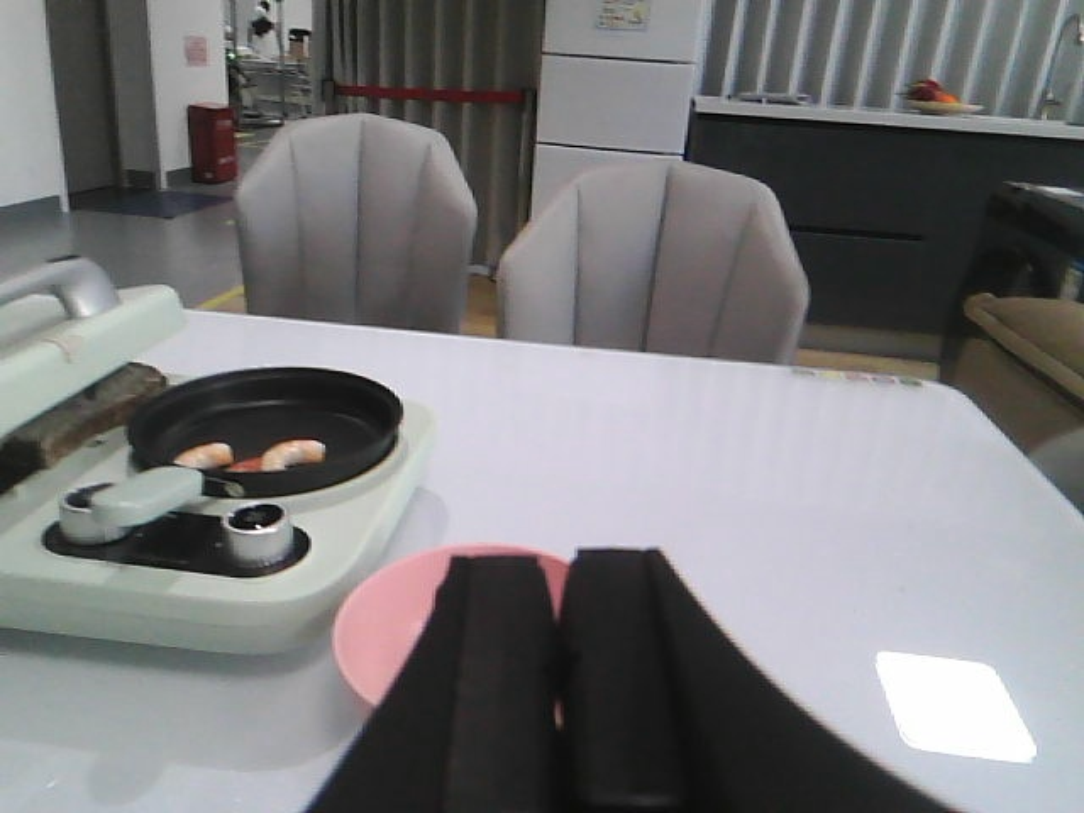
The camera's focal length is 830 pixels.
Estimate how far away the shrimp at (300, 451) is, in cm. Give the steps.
Actual size ~ 3.7 cm
Opposite edges: (261, 460), (324, 446)
Size in the image = sqrt((324 - 261)**2 + (460 - 446)**2) = 65 px
Distance from the camera = focal length * actual size / size in the image = 830 * 3.7 / 65 = 47.2 cm
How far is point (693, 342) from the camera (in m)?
1.35
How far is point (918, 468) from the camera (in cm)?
70.2
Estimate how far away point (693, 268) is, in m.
1.35
